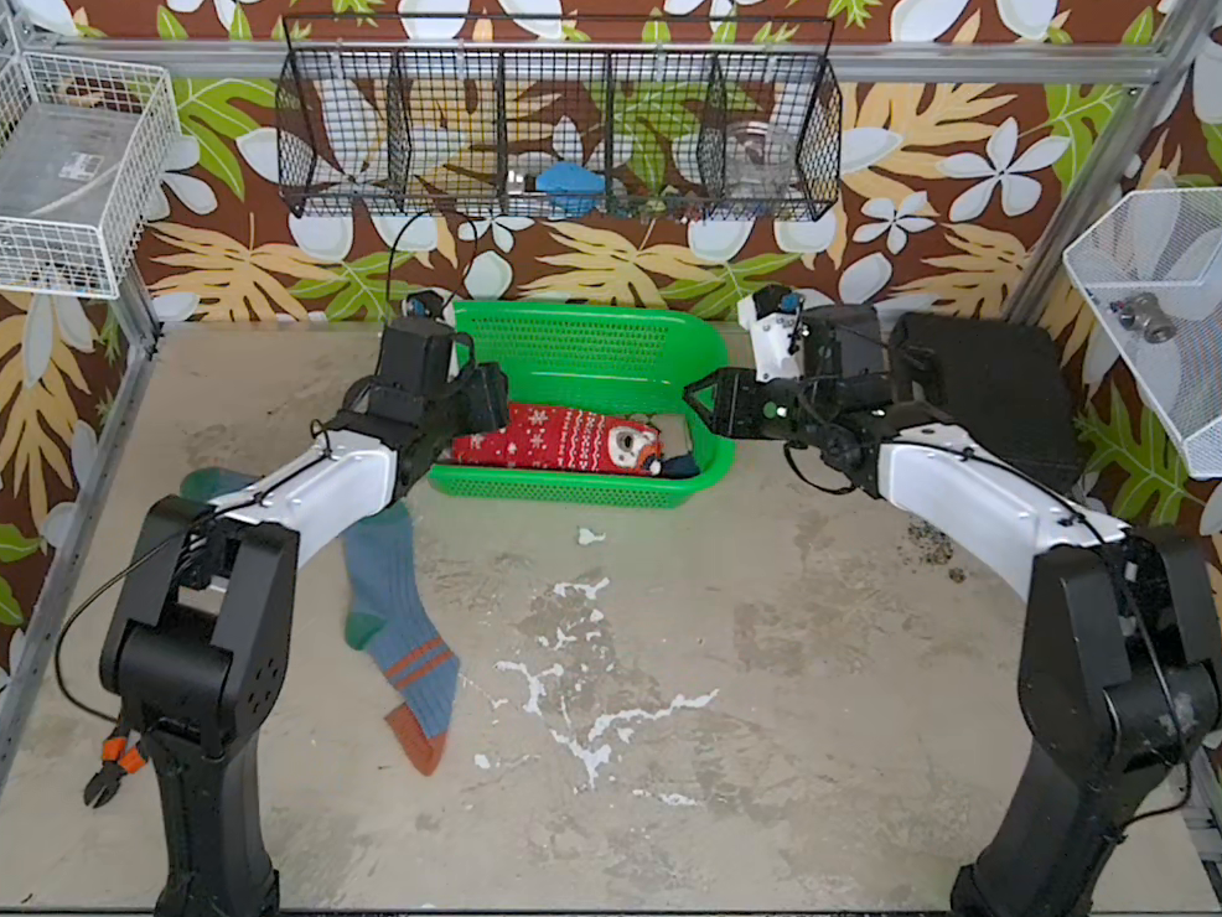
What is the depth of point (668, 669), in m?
0.92
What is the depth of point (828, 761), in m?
0.87
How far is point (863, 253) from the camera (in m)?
1.18
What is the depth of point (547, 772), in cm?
86.2
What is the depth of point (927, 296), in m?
1.24
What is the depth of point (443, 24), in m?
0.93
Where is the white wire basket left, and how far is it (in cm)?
(35, 175), 86.2 cm
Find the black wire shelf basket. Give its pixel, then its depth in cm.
(399, 115), 98.8 cm
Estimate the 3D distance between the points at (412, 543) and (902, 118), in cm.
73.2
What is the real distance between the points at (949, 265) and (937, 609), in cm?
47.4
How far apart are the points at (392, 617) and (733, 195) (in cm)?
58.7
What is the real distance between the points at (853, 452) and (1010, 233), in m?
0.63
